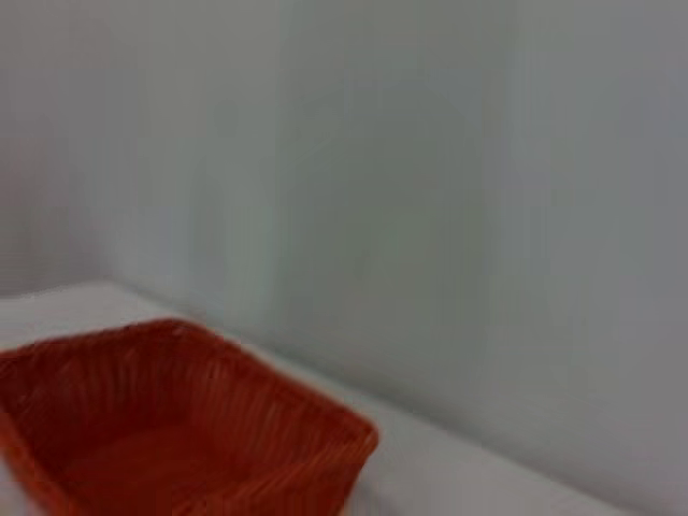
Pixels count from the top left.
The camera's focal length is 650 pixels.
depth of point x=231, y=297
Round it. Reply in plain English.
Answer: Estimated at 83 centimetres.
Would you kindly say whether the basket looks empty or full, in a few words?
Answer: It looks empty.
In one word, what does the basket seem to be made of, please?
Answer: Wicker
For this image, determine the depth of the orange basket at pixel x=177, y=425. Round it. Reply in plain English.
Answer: It's roughly 61 centimetres from the lens.
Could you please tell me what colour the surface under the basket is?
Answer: The surface under the basket is white.
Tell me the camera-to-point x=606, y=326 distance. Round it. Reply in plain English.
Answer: Depth: 52 centimetres.
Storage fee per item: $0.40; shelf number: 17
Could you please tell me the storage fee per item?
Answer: The storage fee is $0.40 per item.
